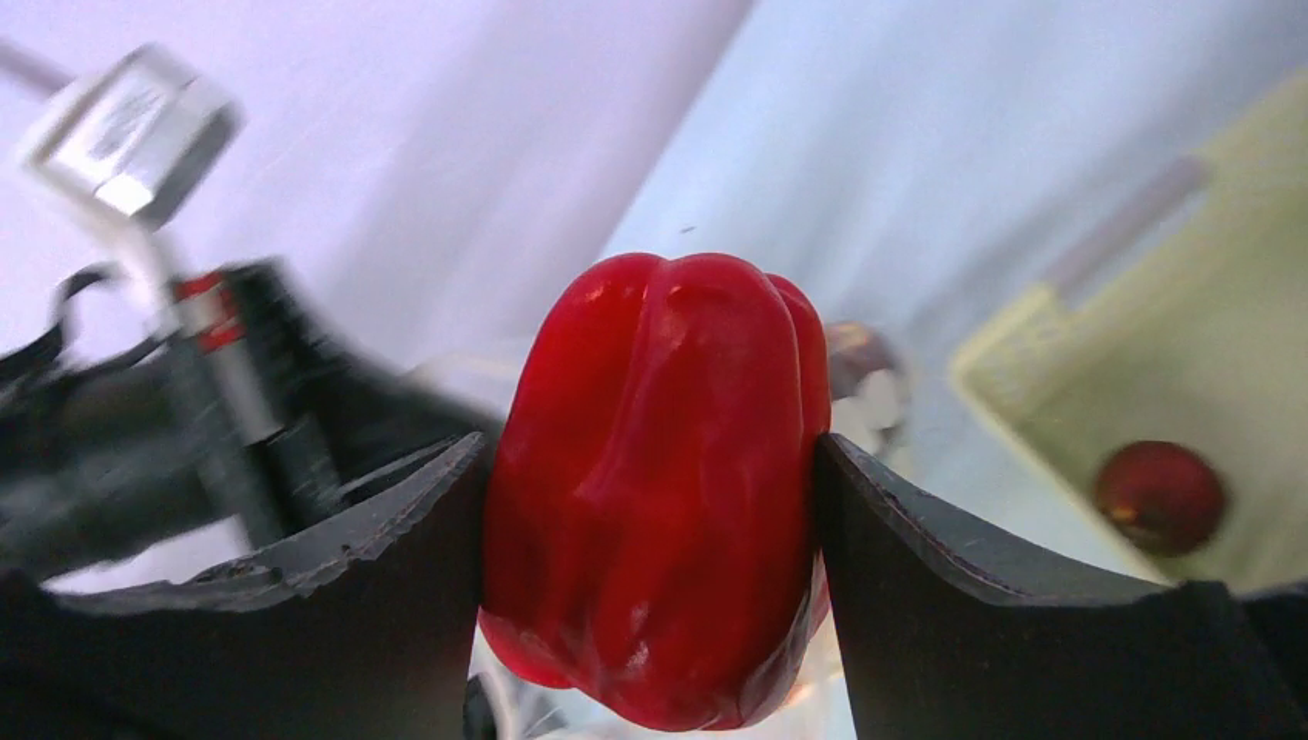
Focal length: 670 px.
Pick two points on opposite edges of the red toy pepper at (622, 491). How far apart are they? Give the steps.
Physical size ~ 6.1 cm
Endpoints: (487, 490), (810, 493)
Size in the image = sqrt((810 - 487)**2 + (493 - 490)**2) = 323 px
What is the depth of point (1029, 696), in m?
0.063
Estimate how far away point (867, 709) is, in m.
0.111
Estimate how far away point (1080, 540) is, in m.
0.331
